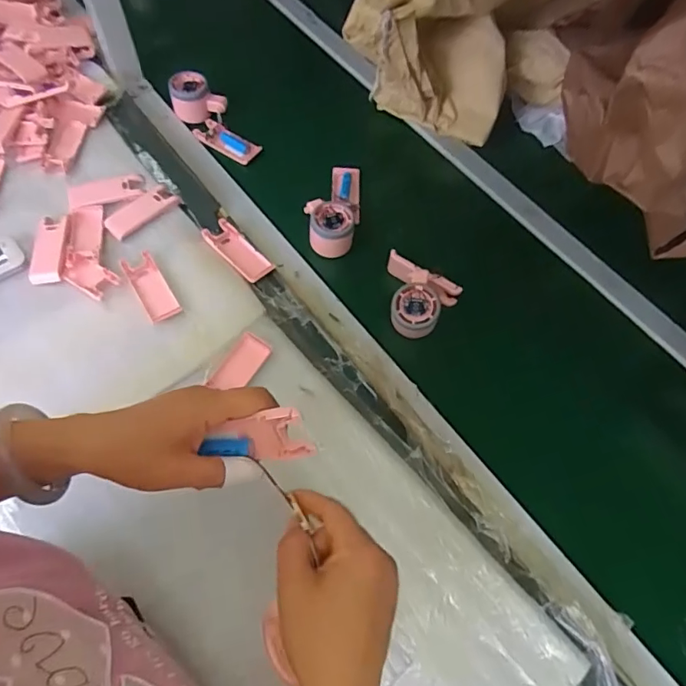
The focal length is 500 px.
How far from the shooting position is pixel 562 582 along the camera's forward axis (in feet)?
1.636

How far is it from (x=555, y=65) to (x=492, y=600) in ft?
2.443

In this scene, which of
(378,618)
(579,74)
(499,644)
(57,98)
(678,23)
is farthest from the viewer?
(57,98)

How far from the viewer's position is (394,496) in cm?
52.6

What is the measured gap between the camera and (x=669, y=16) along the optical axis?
0.563 metres

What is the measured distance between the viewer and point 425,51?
0.733 meters

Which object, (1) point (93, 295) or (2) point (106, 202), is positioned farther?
(2) point (106, 202)

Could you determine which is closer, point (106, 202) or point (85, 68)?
point (106, 202)

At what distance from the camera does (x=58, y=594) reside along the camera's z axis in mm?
273

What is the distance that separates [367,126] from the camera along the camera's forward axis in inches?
33.85

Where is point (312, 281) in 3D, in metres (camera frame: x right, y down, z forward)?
(-0.040, -0.081, 0.665)

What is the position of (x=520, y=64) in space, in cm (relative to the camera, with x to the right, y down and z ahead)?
(27.3, -42.9, 76.7)

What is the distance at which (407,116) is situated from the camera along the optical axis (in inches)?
32.33

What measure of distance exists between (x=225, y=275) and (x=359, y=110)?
1.373 ft

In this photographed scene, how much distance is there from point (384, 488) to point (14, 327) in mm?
483

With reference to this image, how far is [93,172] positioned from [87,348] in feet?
0.878

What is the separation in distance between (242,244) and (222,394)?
1.241ft

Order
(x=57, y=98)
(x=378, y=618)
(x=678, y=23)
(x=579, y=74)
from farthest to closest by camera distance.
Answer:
1. (x=57, y=98)
2. (x=579, y=74)
3. (x=678, y=23)
4. (x=378, y=618)

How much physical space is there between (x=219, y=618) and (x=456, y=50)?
0.784 metres

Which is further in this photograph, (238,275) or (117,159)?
(117,159)

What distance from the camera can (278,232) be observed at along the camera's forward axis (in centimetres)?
71.1

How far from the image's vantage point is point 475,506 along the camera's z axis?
1.778ft

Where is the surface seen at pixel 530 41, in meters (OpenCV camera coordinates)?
(0.284, -0.457, 0.756)
